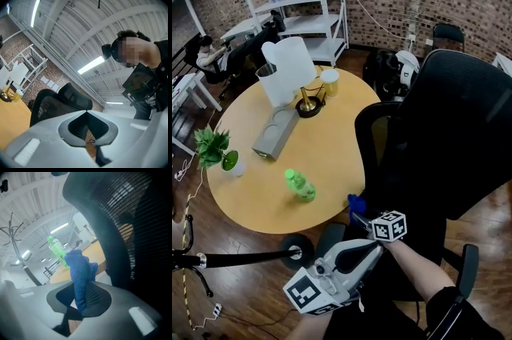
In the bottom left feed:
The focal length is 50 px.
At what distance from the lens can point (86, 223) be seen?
451 mm

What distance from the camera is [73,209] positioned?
6.548 ft

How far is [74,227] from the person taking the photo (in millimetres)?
3888

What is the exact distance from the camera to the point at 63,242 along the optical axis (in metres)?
4.483

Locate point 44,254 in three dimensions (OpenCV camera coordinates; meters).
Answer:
(-3.897, -0.170, 4.073)

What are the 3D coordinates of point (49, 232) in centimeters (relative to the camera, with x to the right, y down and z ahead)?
(-248.3, -172.4, 294.9)

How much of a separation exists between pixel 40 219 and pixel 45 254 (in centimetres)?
363.4

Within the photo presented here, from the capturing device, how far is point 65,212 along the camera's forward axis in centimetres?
192.3

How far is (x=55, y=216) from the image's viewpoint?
1724 millimetres

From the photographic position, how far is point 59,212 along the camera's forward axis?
178.0 centimetres

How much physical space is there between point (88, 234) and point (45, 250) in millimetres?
5159

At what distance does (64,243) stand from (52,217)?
2.927 m

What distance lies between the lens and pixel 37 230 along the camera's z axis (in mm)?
1884

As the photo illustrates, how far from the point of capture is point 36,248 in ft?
10.227

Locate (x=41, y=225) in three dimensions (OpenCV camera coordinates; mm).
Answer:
(-1864, -1371, 1544)

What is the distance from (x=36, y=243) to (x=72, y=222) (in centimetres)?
320.4

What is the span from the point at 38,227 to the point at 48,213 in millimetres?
840
